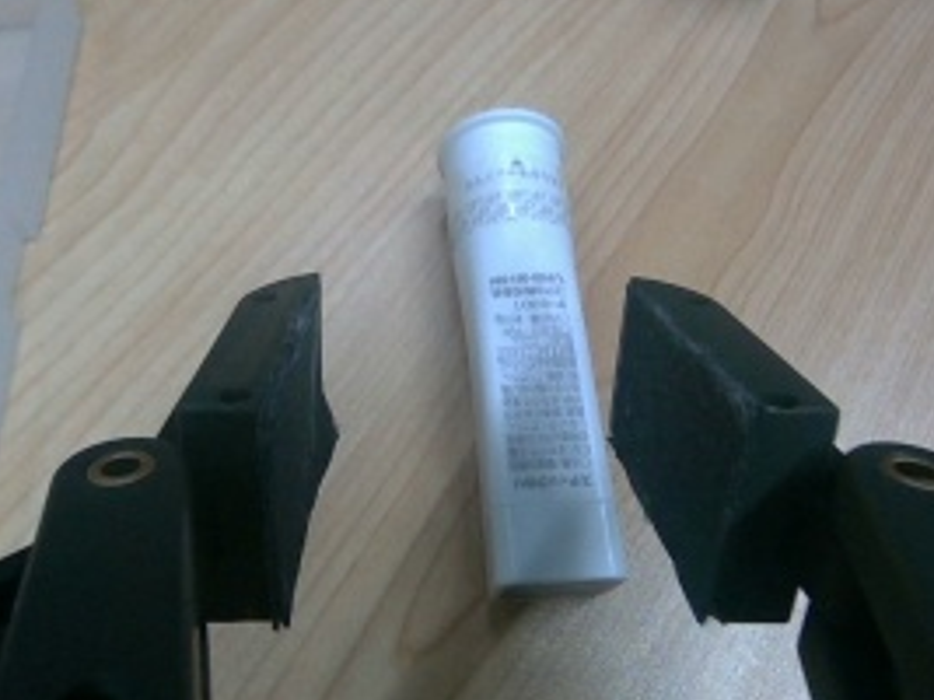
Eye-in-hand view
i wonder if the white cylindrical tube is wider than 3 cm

Nope.

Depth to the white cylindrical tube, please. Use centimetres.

11.4

